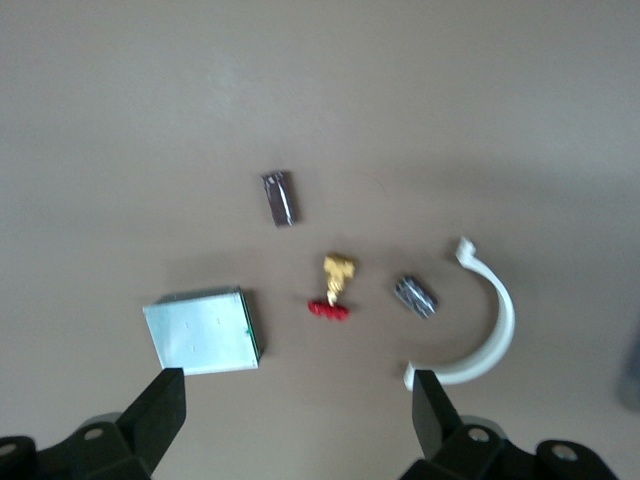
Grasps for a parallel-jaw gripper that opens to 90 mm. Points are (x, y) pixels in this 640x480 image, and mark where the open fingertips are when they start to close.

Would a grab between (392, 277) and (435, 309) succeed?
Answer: Yes

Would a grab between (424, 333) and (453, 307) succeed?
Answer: No

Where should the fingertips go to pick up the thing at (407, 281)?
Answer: [[401, 306], [430, 278]]

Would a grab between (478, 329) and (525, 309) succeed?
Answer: Yes

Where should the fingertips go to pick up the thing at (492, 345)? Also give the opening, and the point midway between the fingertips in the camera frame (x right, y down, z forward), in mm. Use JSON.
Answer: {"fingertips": [[489, 312], [516, 313]], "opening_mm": 32, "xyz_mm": [217, 83, 466]}

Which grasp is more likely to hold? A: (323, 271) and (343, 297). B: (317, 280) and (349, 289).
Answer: B

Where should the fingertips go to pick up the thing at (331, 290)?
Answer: [[319, 278], [350, 286]]

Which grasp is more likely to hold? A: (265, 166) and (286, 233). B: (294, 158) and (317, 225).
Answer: A

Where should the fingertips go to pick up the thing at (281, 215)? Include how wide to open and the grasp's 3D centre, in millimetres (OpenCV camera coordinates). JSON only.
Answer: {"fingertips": [[262, 203], [299, 194]], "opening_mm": 46, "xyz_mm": [-50, -54, 459]}

